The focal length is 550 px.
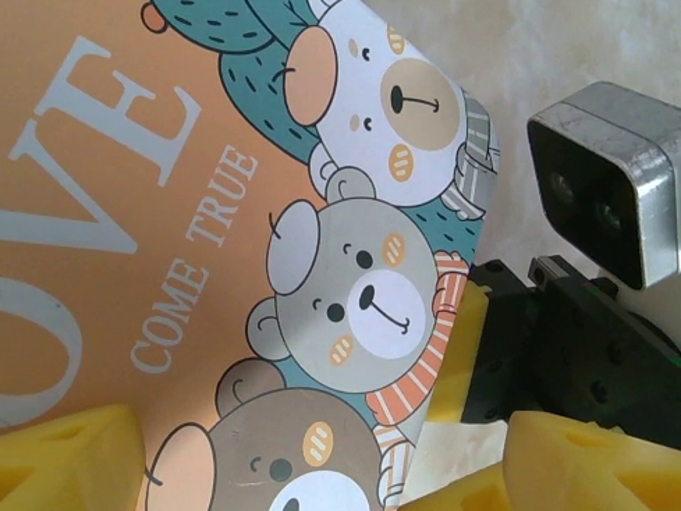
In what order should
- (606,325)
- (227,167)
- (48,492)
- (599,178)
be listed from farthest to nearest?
1. (606,325)
2. (599,178)
3. (227,167)
4. (48,492)

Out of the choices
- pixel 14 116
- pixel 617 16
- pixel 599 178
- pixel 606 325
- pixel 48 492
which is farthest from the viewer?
pixel 617 16

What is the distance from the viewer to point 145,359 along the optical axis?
10.1 centimetres

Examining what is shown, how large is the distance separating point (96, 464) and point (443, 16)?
22.7 cm

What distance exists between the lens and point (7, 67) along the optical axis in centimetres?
9.0

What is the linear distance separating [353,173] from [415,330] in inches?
1.63

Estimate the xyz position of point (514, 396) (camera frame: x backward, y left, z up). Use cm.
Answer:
(-20.3, -6.3, -5.1)

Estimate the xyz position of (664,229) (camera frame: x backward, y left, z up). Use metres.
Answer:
(-0.127, -0.074, 0.006)

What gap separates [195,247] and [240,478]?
4.7 cm

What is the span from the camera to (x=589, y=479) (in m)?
0.07

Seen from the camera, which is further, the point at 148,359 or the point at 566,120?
the point at 566,120

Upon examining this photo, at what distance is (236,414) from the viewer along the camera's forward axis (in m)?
0.11

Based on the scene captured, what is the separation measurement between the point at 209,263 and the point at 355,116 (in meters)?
0.05

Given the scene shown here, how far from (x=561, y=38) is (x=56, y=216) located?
11.08 inches

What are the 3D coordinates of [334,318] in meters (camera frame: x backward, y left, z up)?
(-0.124, 0.001, -0.014)

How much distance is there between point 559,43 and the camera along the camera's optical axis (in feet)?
0.95

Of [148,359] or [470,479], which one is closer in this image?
[148,359]

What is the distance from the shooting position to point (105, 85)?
9.9cm

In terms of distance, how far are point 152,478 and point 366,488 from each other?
0.163 feet

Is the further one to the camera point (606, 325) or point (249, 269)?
point (606, 325)

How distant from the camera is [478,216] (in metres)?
0.15

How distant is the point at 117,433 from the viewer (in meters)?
0.08

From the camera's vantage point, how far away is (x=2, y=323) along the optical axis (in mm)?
88
